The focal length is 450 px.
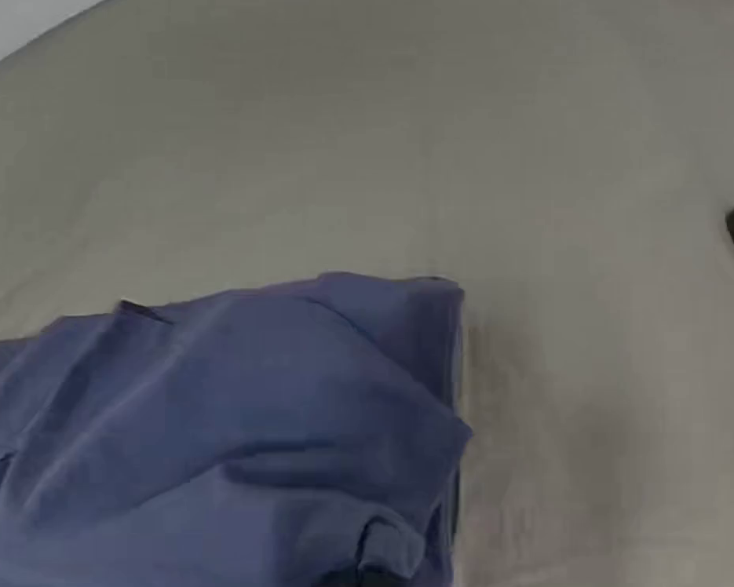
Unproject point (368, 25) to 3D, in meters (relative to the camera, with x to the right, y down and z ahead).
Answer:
(0.002, -0.248, 0.370)

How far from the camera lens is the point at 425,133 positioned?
266mm

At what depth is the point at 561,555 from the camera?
0.134m

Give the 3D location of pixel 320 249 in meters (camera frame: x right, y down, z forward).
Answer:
(-0.023, -0.023, 0.225)

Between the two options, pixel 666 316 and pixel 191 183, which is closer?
pixel 666 316

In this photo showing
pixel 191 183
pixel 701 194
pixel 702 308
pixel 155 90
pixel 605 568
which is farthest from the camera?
pixel 155 90

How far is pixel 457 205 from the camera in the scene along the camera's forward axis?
0.230 m

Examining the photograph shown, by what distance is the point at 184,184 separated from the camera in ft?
0.900

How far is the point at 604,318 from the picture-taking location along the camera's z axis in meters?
0.185

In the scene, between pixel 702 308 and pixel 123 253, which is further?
pixel 123 253

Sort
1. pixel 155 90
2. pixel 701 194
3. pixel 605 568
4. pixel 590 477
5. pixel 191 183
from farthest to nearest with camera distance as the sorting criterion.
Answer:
pixel 155 90
pixel 191 183
pixel 701 194
pixel 590 477
pixel 605 568

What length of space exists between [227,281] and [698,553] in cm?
24.9

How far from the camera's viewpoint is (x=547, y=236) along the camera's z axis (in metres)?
0.212

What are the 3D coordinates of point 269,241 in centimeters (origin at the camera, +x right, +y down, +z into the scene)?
(-5.1, -2.9, 23.3)

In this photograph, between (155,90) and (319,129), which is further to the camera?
(155,90)

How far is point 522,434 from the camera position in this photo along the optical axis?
6.39 inches

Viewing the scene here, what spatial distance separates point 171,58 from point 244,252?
0.330 m

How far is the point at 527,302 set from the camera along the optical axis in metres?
0.194

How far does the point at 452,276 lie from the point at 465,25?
10.82 inches

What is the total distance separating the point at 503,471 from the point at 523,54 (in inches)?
12.09

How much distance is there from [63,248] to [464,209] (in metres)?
0.261

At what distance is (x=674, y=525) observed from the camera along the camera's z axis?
0.130 metres

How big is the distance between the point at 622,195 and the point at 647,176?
0.028 metres
